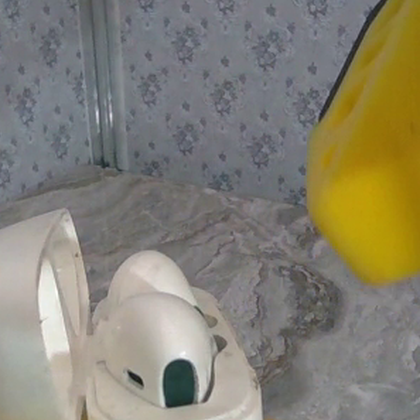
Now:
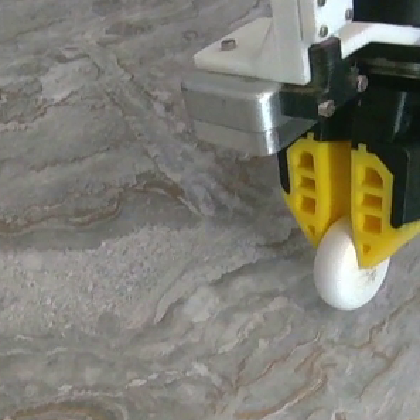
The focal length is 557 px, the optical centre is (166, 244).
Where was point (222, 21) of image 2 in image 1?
[189, 273]
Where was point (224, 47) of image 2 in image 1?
moved
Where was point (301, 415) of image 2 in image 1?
out of view
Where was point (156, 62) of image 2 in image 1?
hidden
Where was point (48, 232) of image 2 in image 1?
out of view
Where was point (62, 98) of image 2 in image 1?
hidden
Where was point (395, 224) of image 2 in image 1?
moved
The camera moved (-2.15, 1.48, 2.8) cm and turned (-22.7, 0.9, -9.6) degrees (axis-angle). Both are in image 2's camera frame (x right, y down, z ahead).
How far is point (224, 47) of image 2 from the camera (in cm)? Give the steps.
Same point in image 1: it moved, so can't triangulate
Depth by eye ≈ 19.6 cm
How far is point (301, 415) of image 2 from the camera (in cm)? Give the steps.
Same point in image 1: out of view, so can't triangulate
Depth by eye ≈ 26.2 cm
